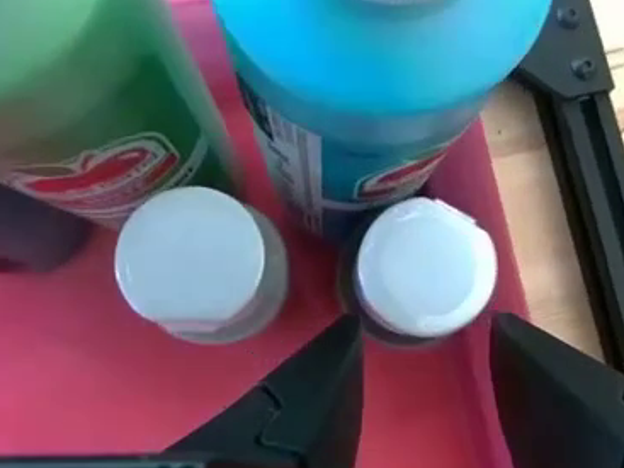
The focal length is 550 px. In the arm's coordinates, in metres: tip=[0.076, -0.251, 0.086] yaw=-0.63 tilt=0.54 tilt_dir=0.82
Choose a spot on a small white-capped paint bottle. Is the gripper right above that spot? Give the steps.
Small white-capped paint bottle: pixel (203, 254)
Where the gripper would land: (439, 341)
Offset right in the picture: about -0.045 m
Offset up in the picture: about 0.016 m
Picture right, in the arm's axes = (cos(yaw), sin(yaw)) = (cos(-0.63), sin(-0.63)) = (0.808, -0.589)
Picture up, in the arm's axes = (-sin(yaw), cos(yaw)) = (0.589, 0.808)
Move = offset right * picture right + offset up * picture up = -0.045 * (0.808, -0.589) + 0.016 * (0.589, 0.808) = (-0.027, 0.039) m
Goal = tip + move = (0.076, -0.251) + (-0.027, 0.039) = (0.049, -0.212) m
Length of the move = sqrt((-0.027)^2 + 0.039^2) = 0.047 m
Lined up (within 0.02 m)? 0.047 >= 0.02, so no
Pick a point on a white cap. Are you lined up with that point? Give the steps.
White cap: pixel (425, 262)
Where the gripper would land: (439, 341)
Offset right in the picture: about -0.003 m
Offset up in the picture: about 0.015 m
Picture right, in the arm's axes = (cos(yaw), sin(yaw)) = (cos(-0.63), sin(-0.63)) = (0.808, -0.589)
Picture up, in the arm's axes = (-sin(yaw), cos(yaw)) = (0.589, 0.808)
Move = offset right * picture right + offset up * picture up = -0.003 * (0.808, -0.589) + 0.015 * (0.589, 0.808) = (0.006, 0.014) m
Goal = tip + move = (0.076, -0.251) + (0.006, 0.014) = (0.082, -0.237) m
Length of the move = sqrt(0.006^2 + 0.014^2) = 0.015 m
Lined up (within 0.02 m)? 0.015 < 0.02, so yes
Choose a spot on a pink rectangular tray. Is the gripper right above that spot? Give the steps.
Pink rectangular tray: pixel (5, 363)
Where the gripper would land: (439, 341)
Offset right in the picture: about -0.133 m
Offset up in the picture: about -0.008 m
Picture right, in the arm's axes = (cos(yaw), sin(yaw)) = (cos(-0.63), sin(-0.63)) = (0.808, -0.589)
Picture up, in the arm's axes = (-sin(yaw), cos(yaw)) = (0.589, 0.808)
Move = offset right * picture right + offset up * picture up = -0.133 * (0.808, -0.589) + (-0.008) * (0.589, 0.808) = (-0.112, 0.072) m
Goal = tip + move = (0.076, -0.251) + (-0.112, 0.072) = (-0.036, -0.179) m
Length of the move = sqrt((-0.112)^2 + 0.072^2) = 0.133 m
Lined up (within 0.02 m)? 0.133 >= 0.02, so no
